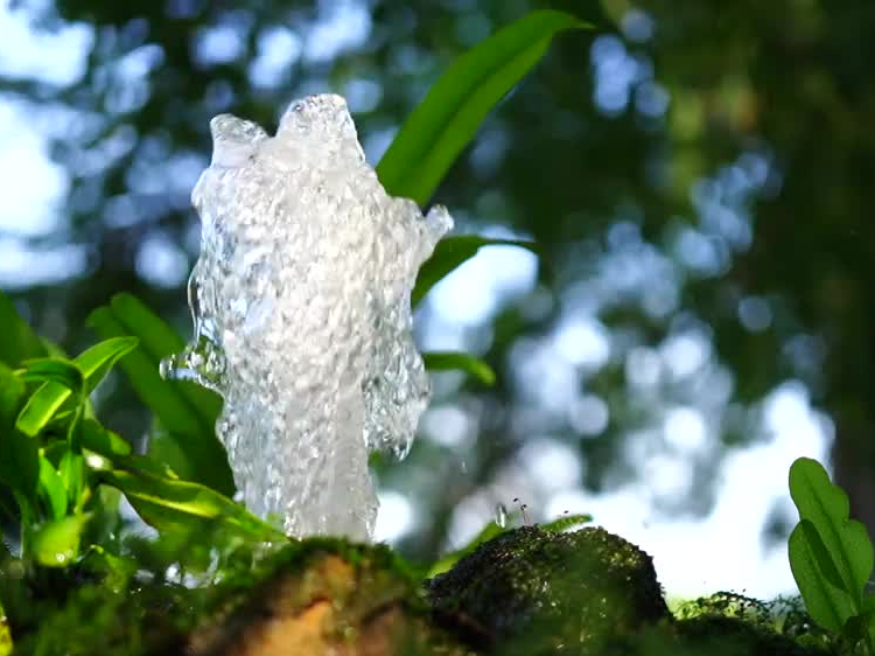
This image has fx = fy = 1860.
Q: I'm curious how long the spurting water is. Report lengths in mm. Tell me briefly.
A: About 189 millimetres, I think.
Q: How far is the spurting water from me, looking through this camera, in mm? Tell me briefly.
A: Around 806 millimetres.
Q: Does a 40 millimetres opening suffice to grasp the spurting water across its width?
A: No.
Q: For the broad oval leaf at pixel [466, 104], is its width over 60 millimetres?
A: No.
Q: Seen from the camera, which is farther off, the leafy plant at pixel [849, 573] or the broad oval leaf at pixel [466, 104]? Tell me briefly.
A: The broad oval leaf, I'd say.
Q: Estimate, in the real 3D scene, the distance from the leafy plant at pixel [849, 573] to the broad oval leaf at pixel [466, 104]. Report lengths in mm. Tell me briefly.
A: Somewhere around 358 millimetres.
